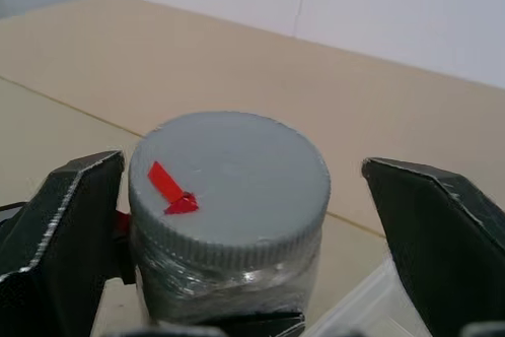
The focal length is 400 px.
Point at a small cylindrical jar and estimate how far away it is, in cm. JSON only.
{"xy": [238, 255], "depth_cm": 6.8}
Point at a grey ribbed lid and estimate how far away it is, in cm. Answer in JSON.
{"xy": [257, 177], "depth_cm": 8.6}
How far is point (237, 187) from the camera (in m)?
0.080
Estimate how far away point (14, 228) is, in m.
0.063
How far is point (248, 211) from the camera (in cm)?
7.6
